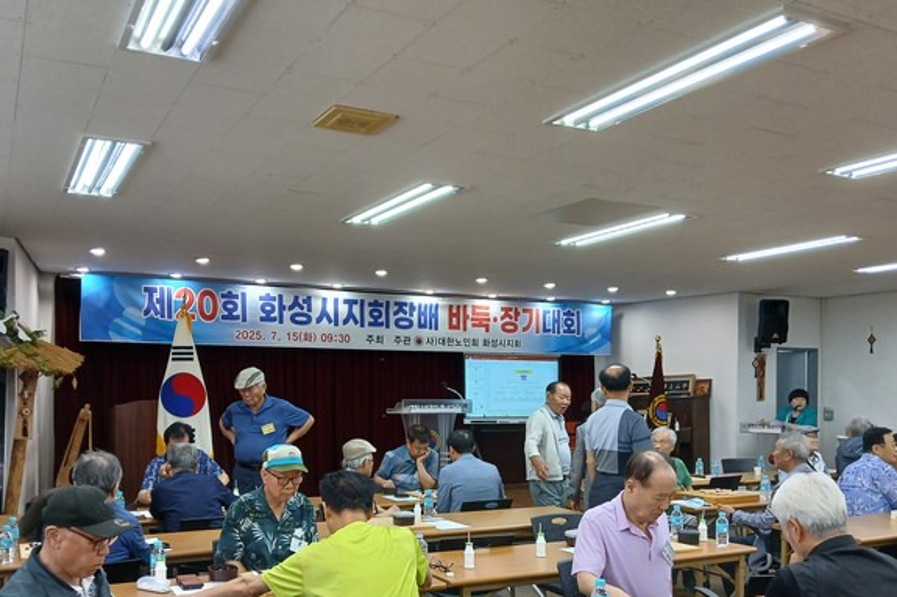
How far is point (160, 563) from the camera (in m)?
3.375
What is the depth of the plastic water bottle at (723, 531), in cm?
426.7
